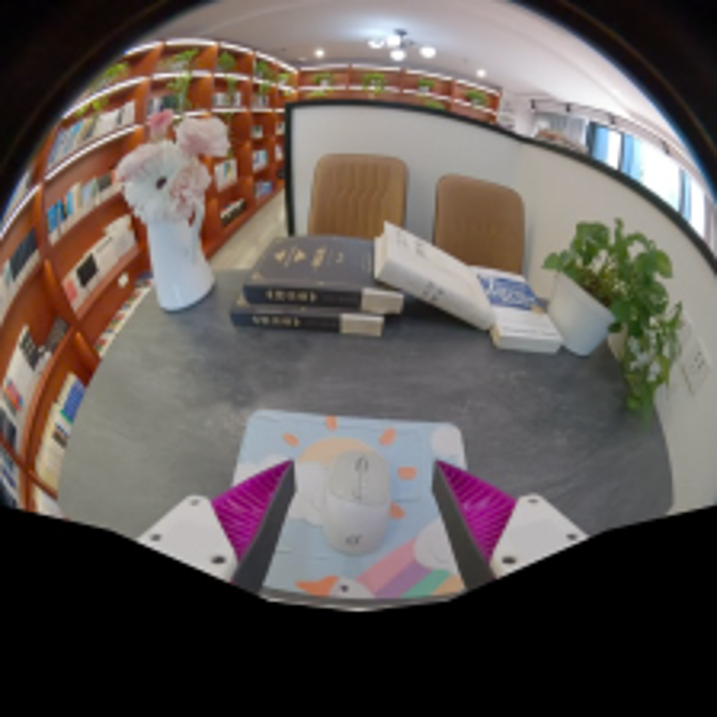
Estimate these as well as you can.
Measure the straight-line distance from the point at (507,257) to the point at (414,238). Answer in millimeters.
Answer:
710
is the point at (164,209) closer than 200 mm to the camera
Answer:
no
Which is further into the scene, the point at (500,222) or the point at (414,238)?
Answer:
point at (500,222)
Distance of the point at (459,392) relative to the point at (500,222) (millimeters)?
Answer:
869
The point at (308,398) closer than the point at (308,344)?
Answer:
yes
